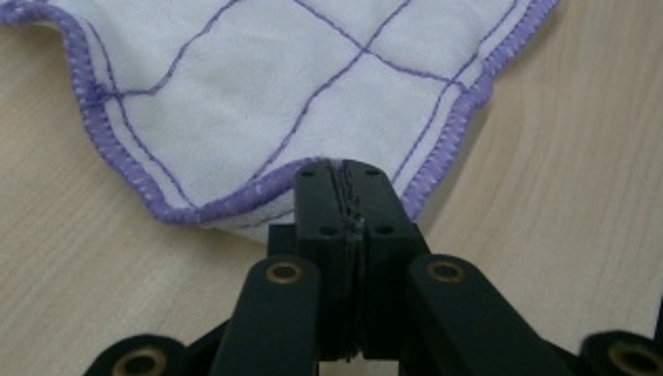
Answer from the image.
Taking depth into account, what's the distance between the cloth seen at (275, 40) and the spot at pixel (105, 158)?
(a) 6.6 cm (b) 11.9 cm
a
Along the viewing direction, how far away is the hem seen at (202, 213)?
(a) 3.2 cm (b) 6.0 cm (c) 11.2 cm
c
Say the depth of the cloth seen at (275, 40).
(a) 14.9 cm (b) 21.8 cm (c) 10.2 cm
a
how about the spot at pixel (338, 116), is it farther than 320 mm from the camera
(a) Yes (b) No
b
